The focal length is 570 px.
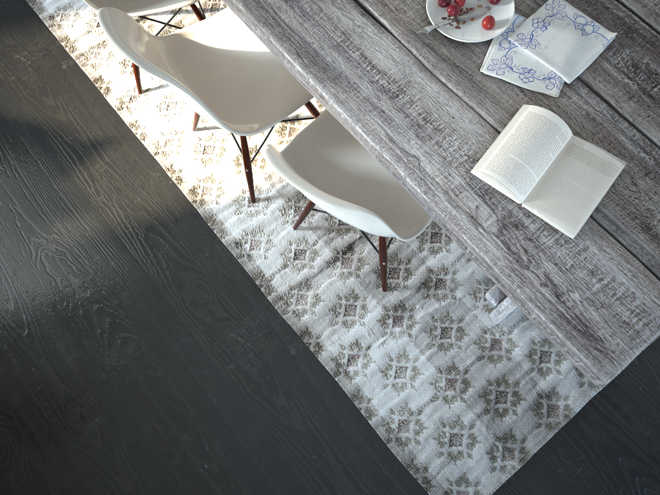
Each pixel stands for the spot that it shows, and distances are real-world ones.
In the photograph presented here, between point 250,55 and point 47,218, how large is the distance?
98 cm

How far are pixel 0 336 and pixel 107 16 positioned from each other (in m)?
1.20

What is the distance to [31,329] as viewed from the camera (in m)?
1.97

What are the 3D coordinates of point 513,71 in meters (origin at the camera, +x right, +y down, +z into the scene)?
(0.41, -0.40, 1.29)

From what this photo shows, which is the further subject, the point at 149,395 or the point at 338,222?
the point at 338,222

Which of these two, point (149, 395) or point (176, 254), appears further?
point (176, 254)

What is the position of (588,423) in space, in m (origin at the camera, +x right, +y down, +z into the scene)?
(0.81, 0.55, 1.79)

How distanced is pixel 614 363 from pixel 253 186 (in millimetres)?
1307

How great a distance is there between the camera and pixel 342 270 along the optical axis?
1978mm

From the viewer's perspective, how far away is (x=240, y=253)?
6.62ft

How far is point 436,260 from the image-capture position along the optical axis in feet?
6.48

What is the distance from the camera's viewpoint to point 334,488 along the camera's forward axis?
1765mm

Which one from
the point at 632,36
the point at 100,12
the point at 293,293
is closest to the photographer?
the point at 632,36

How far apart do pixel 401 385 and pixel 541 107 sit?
982mm

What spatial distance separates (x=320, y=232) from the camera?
2032 millimetres

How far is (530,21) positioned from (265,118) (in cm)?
76

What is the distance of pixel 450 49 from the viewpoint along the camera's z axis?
133 centimetres

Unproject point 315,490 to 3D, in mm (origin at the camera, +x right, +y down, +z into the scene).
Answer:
(-45, 752, 1766)

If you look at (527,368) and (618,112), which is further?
(527,368)

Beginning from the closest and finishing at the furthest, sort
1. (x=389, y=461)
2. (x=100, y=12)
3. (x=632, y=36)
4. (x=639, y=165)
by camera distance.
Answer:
(x=639, y=165) < (x=632, y=36) < (x=100, y=12) < (x=389, y=461)

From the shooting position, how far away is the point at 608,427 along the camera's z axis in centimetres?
178

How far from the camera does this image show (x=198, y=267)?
2.02m

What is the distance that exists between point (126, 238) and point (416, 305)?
1064 millimetres
